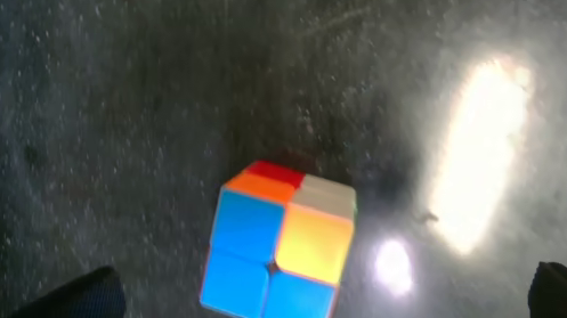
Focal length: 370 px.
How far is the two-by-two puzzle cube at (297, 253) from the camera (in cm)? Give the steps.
Physical size ≈ 5.1 cm
Edges: (213, 229), (343, 267)
Apparent size = √((343 - 213)² + (267 - 229)²) = 135 px
Distance = focal length × physical size / apparent size = 370 × 5.1 / 135 = 14.0 cm
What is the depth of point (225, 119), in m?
0.186
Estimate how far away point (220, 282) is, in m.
0.144
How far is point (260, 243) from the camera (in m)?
0.140
